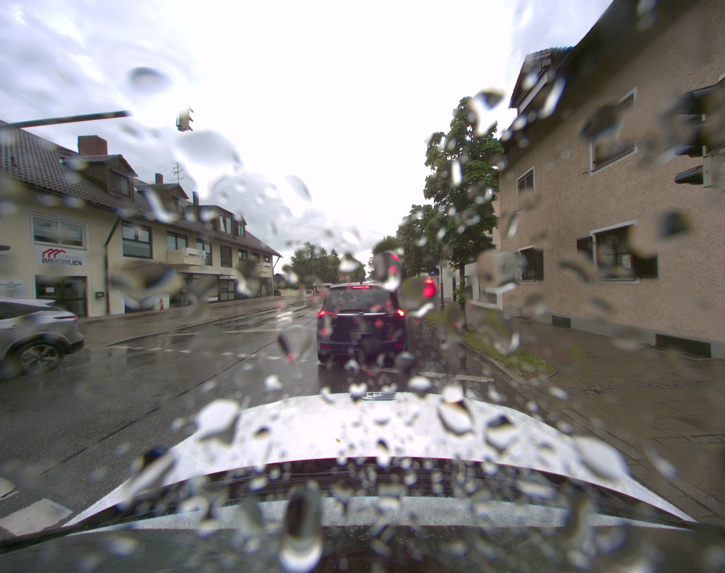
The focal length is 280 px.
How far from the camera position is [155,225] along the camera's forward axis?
19611mm

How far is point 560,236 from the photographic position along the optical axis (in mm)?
8827

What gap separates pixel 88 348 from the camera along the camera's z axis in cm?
656

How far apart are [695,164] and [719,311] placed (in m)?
4.00

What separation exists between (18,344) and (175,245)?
18360 mm

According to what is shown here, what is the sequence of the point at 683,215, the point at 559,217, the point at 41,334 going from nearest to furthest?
the point at 683,215 → the point at 41,334 → the point at 559,217

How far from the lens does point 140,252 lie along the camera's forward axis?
732 inches

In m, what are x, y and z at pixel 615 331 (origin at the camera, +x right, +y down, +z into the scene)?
(6.29, 1.10, 6.81)

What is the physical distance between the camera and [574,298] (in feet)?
27.1

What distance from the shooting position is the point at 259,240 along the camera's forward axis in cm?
4171

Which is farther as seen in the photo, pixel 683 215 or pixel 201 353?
pixel 201 353

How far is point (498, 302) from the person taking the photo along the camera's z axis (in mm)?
13977

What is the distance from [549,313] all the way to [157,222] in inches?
885

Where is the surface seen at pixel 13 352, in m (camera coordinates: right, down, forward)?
(-6.54, 1.23, 5.47)

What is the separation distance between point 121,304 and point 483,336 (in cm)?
1971

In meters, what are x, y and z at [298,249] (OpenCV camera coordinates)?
(-13.50, -7.88, 60.62)

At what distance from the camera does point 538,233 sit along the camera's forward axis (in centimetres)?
1004

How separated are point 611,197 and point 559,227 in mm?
2062

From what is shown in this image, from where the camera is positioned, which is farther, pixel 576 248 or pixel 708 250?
pixel 576 248

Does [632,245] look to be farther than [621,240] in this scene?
No

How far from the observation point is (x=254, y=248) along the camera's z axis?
32535 millimetres

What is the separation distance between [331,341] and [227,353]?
330 cm

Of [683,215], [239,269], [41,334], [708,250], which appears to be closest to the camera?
[708,250]
